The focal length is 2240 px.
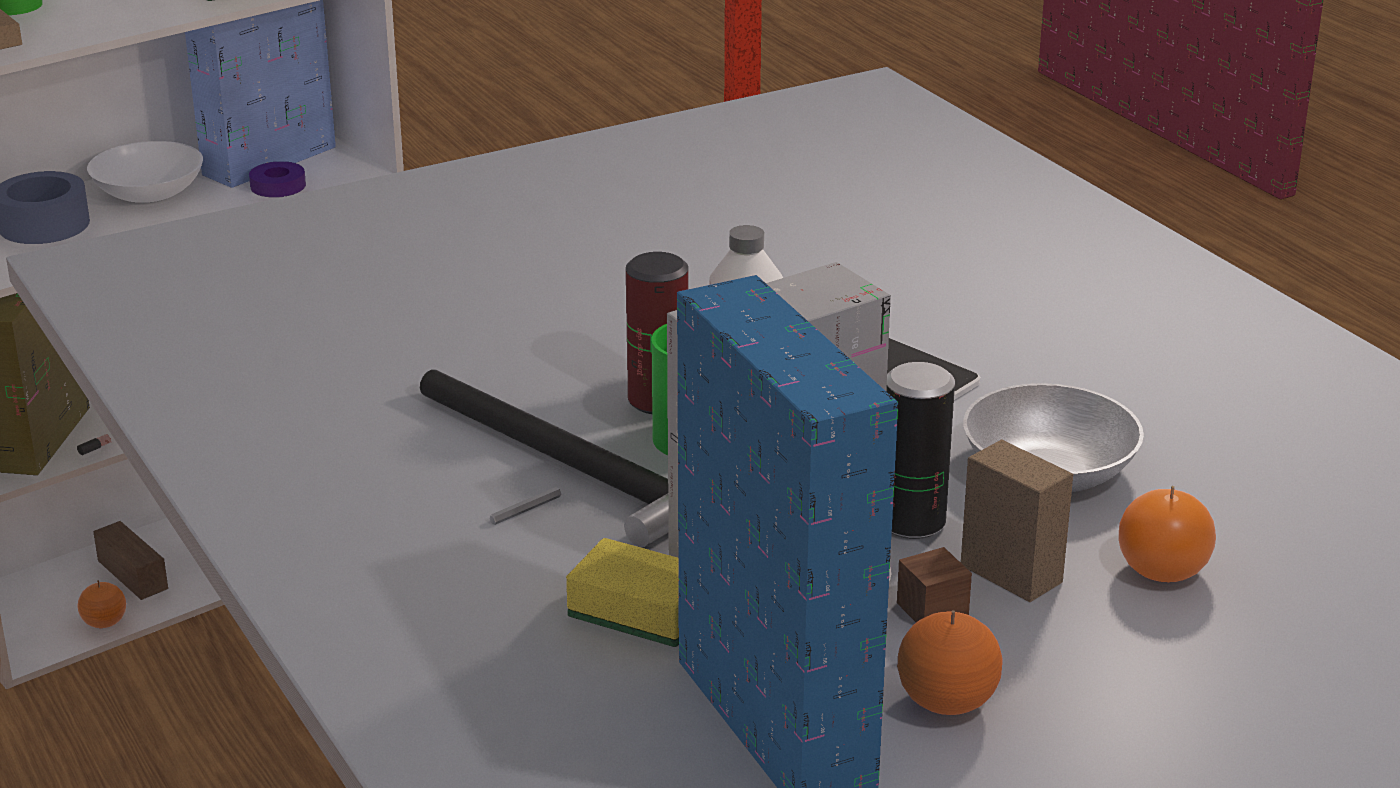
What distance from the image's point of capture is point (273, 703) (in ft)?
9.139

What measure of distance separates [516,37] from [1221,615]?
11.099ft

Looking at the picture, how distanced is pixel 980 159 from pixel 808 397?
1.114 metres

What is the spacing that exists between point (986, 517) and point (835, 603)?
12.62 inches

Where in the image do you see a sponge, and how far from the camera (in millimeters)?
(627, 591), 1629 millimeters

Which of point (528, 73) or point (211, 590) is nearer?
point (211, 590)

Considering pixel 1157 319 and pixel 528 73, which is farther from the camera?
pixel 528 73

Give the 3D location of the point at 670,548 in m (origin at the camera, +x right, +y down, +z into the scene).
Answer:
(-0.023, 0.119, 1.716)

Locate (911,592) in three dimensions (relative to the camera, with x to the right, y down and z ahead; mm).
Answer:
(156, 147, 1655)

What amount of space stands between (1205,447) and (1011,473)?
11.70 inches

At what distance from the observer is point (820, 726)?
4.714ft

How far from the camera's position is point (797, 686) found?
1424mm

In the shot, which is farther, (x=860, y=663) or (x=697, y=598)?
(x=697, y=598)

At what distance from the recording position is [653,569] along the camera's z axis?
1.654 meters

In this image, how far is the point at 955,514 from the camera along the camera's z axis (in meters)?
1.788

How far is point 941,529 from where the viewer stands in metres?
1.761

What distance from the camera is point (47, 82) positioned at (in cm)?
276.9

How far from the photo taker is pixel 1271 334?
205.5 cm
